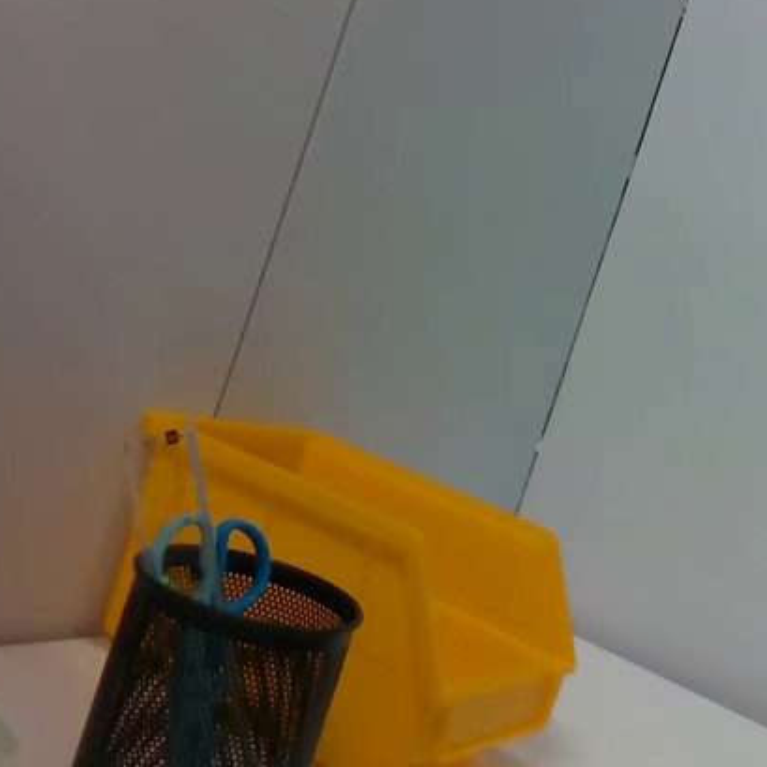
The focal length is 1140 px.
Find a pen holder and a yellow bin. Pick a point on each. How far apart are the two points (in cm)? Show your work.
Pen holder: pixel (203, 687), depth ~ 37.3 cm
Yellow bin: pixel (475, 569), depth ~ 64.1 cm
Gap in the image plane ~ 7.7 cm
Depth gap = 64.1 - 37.3 = 26.8 cm
Straight-line distance = sqrt(gap in the image plane**2 + depth gap**2) = sqrt(7.7**2 + 26.8**2) = 27.9 cm
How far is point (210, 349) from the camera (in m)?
0.63
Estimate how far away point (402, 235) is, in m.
0.74
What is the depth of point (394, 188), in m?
0.72
